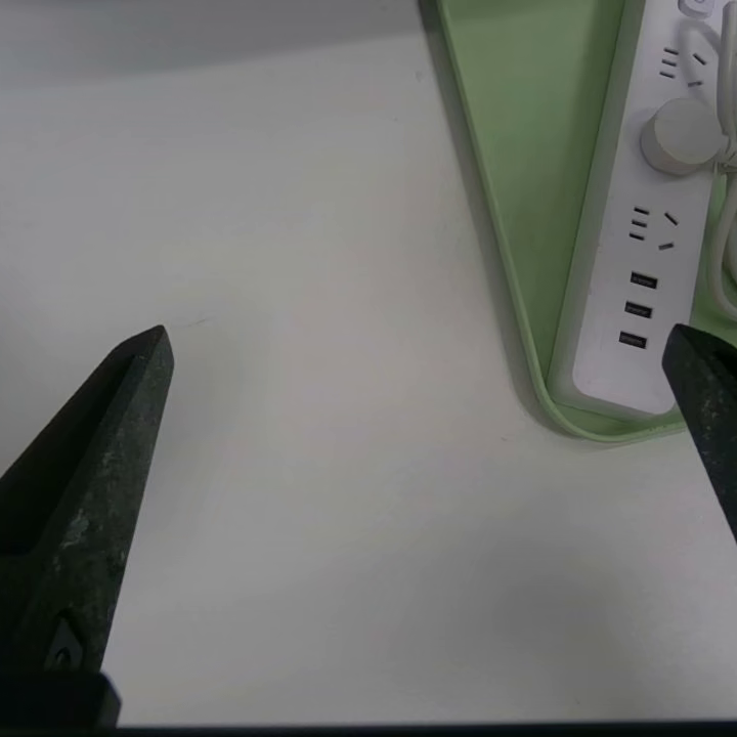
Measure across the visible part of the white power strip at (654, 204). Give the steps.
Actual span: about 5.5 cm
Edge pixels: (587, 191), (708, 215)
Span in pixels = sqrt((708 - 587)^2 + (215 - 191)^2) = 123 px
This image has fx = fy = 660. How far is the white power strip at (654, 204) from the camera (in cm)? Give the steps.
Depth = focal length * actual span / span in pixels = 660 * 5.5 / 123 = 29.5 cm
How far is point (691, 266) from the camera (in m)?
0.298
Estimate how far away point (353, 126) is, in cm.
33.2
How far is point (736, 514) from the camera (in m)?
0.101
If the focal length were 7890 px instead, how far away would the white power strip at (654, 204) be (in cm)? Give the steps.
Depth = focal length * actual span / span in pixels = 7890 * 5.5 / 123 = 352.8 cm
